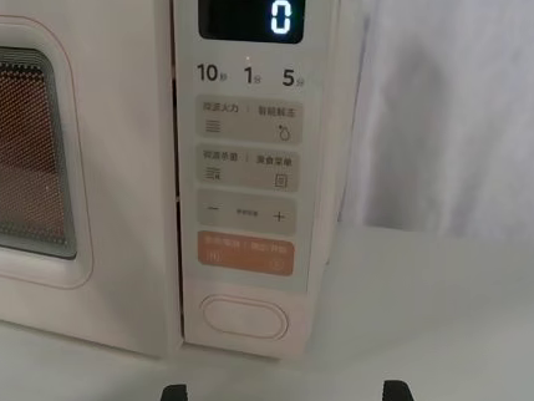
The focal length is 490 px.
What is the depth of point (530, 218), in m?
0.582
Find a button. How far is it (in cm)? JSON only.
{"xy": [233, 315], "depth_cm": 31.6}
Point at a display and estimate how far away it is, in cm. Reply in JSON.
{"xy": [233, 13], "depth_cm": 23.8}
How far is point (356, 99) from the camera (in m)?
0.576
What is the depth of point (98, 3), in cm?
25.0
